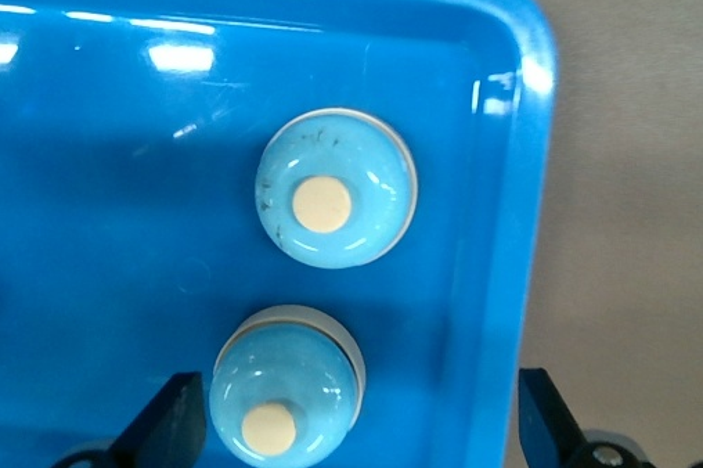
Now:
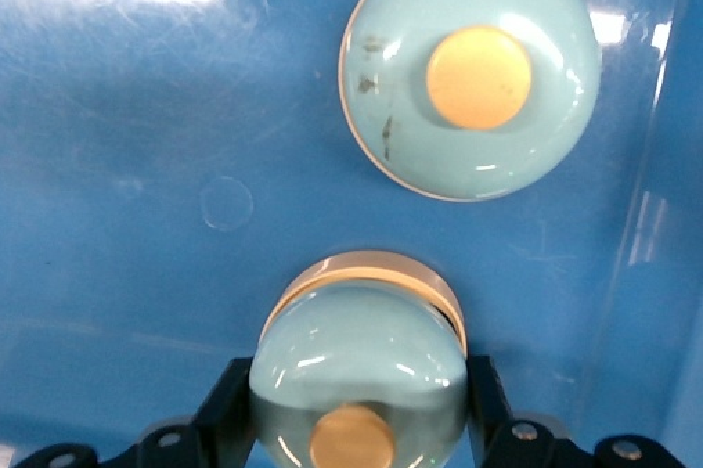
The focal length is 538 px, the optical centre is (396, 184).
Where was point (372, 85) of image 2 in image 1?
[267, 206]
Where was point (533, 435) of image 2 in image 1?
on the gripper
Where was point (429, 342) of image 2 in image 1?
[317, 359]
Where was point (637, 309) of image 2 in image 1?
[460, 332]
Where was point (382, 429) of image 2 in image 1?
[284, 414]
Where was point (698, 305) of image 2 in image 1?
[481, 328]
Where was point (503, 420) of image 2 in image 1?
on the gripper
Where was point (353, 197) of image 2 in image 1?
[276, 266]
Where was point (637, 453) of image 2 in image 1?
on the gripper
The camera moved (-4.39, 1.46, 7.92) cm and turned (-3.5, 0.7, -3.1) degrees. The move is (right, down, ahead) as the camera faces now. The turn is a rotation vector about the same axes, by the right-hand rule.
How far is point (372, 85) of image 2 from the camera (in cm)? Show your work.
Same point in image 1: (267, 206)
Lens distortion: small
With the camera's turn undone = (267, 206) rotated by (3.5, -0.7, 3.1) degrees = (260, 166)
Disparity in x = 260 − 372 = -112 px
Pixels from centre = 260 − 396 = -136 px
Depth = (focal length × move right − pixels from centre × move ahead) ÷ disparity = (538 × (-4.39) − (-136) × 7.92) ÷ (-112) = (-2361.82 − (-1077.12)) ÷ (-112) = -1284.7 ÷ (-112) = 11.5 cm
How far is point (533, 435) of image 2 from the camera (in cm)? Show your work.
Same point in image 1: it moves with the camera, so can't triangulate
Depth ≈ 11.1 cm
